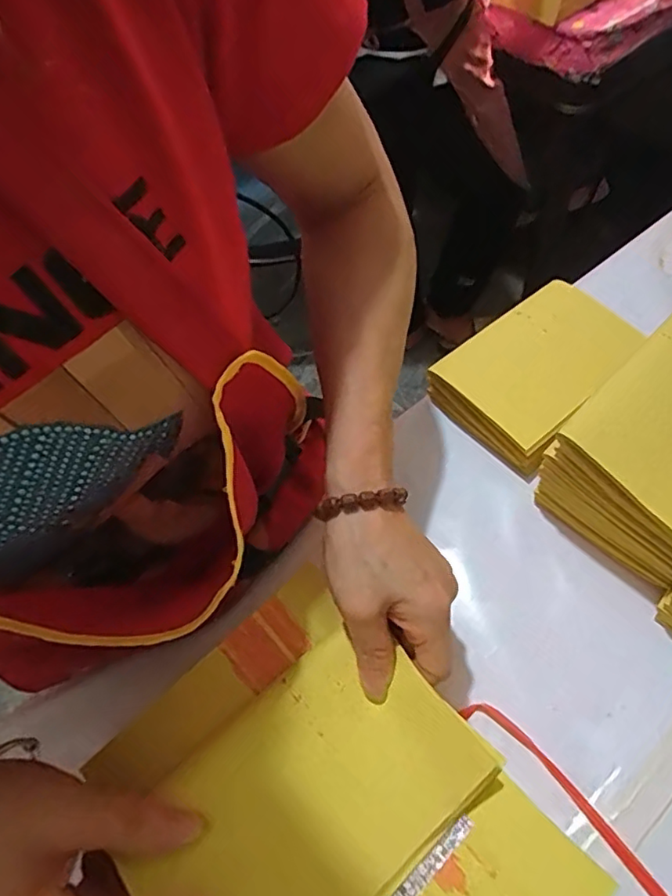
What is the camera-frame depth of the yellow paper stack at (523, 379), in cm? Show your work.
Edge pixels: (589, 294), (471, 436)
Actual size across the line of sight ≈ 15.7 cm
Size in the image = √((589 - 471)² + (436 - 294)²) = 185 px
Focal length ≈ 570 px
Distance = focal length · actual size / size in the image = 570 · 15.7 / 185 = 48.4 cm
